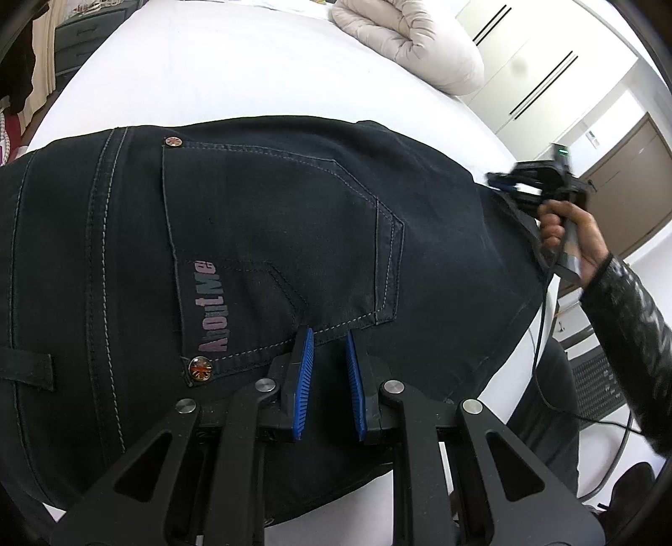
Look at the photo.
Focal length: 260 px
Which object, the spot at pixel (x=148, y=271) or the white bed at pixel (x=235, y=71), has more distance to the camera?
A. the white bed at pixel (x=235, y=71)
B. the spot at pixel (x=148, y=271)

A.

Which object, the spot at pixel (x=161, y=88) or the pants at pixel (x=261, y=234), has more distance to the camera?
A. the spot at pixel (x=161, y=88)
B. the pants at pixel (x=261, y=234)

A.

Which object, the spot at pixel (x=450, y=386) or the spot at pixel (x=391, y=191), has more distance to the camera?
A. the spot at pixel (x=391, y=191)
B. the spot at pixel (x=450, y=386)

A.

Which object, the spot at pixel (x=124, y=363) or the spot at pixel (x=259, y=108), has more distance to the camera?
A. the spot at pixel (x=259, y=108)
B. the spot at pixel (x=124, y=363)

A.

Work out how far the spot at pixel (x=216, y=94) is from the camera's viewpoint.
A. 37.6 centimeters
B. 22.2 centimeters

B.

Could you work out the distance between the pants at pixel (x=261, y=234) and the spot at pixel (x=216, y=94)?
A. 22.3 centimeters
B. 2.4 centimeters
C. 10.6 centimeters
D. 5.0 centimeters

A.

